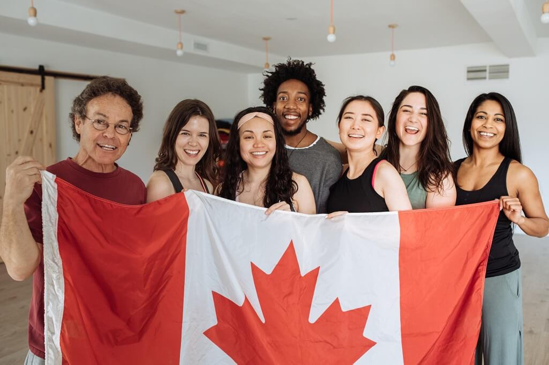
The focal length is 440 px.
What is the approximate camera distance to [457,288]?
5.54 ft

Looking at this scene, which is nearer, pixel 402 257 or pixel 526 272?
pixel 402 257

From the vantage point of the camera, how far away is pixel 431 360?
167cm

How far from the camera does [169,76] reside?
24.7 ft

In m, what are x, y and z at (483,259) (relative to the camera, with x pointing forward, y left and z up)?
(1.70, -0.81, -0.30)

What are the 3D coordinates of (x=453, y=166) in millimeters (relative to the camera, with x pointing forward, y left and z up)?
(1985, -806, 74)

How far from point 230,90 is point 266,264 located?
7.57 metres

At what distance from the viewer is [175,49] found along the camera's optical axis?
6.50 meters

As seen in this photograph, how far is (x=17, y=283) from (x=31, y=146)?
1910 mm

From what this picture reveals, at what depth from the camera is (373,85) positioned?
26.4 ft

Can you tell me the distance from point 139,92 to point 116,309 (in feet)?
19.3

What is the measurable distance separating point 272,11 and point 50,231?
14.4 feet

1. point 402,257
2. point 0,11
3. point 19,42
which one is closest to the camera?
point 402,257

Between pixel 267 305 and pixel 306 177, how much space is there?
2.50 ft

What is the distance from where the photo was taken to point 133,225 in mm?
1696

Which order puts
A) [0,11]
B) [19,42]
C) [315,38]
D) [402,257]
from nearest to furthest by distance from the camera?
1. [402,257]
2. [0,11]
3. [19,42]
4. [315,38]

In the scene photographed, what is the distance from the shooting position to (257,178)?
207 cm

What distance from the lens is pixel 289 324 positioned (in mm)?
1700

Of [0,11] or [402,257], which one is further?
[0,11]

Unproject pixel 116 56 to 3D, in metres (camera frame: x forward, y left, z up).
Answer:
(6.62, 2.38, 1.90)

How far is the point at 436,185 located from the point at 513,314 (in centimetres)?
60

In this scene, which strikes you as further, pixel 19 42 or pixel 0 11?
pixel 19 42

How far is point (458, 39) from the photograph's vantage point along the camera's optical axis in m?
6.74
